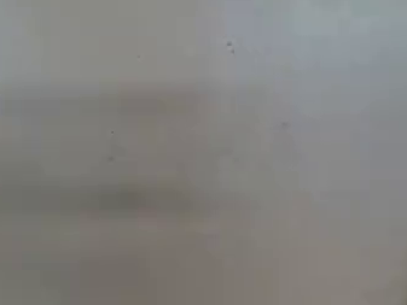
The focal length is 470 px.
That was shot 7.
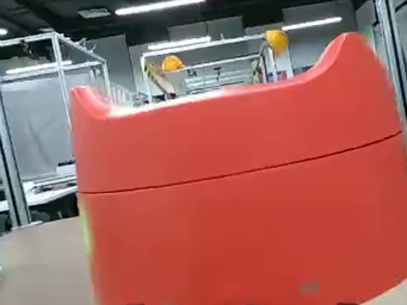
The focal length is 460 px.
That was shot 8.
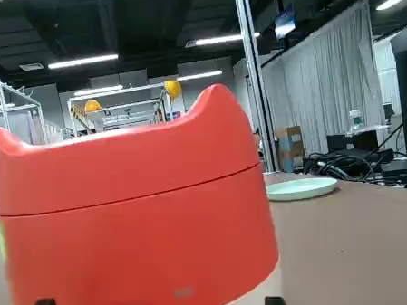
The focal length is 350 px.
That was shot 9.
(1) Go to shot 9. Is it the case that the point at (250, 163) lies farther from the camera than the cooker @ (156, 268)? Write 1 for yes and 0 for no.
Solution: 1
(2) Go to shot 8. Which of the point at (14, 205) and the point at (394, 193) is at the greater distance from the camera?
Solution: the point at (14, 205)
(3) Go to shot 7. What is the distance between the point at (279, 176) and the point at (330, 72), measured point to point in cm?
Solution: The distance is about 11.9 centimetres.
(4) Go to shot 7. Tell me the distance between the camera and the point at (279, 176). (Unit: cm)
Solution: About 50.4 centimetres.
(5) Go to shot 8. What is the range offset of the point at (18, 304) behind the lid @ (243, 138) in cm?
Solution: Something like 42.2 centimetres.
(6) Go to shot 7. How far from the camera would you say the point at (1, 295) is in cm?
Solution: It's about 56.8 centimetres away.
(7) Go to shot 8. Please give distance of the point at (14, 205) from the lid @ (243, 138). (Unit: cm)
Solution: That's roughly 142.0 centimetres.
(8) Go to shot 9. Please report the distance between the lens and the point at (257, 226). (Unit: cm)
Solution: About 18.9 centimetres from the camera.
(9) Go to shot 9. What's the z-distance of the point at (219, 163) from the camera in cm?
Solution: That's 17.2 centimetres.
